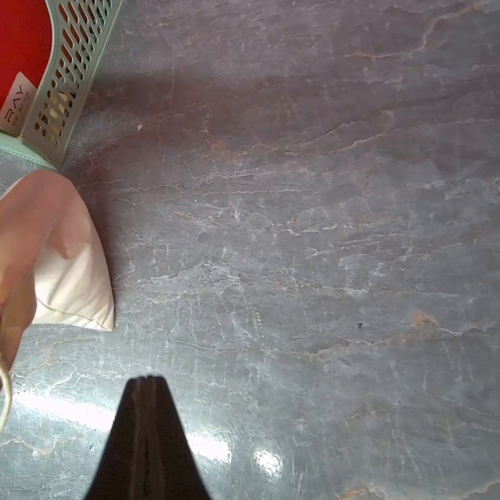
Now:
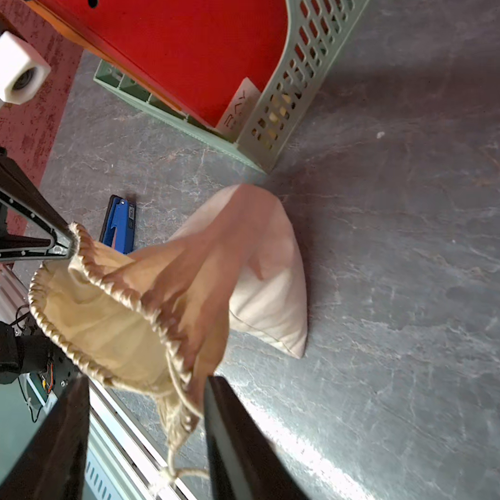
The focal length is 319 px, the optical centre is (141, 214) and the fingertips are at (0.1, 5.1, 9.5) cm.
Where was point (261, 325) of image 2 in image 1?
[74, 308]
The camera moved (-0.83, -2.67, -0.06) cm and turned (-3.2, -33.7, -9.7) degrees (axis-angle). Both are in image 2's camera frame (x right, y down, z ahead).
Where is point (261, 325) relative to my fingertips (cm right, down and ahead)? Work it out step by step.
Same point in image 1: (74, 308)
Lens distortion: small
Without the rotation = (74, 308) rotated by (3.2, 33.7, 9.7) degrees = (253, 296)
Disparity in y = 296 - 325 = -29 px
Pixels from centre = 296 - 214 = 82 px
Depth = (focal length × move down - pixels from centre × move ahead) / disparity = (319 × (-2.67) - 82 × (-0.06)) / (-29) = (-851.73 - (-4.92)) / (-29) = -846.81 / (-29) = 29.2 cm
Right of the camera ≈ 11.0 cm
Down from the camera ≈ 9.5 cm
Offset = (right, down, depth) - fingertips = (11.0, 9.5, 29.2) - (0.1, 5.1, 9.5) = (10.9, 4.4, 19.7) cm
Between the fingers? no
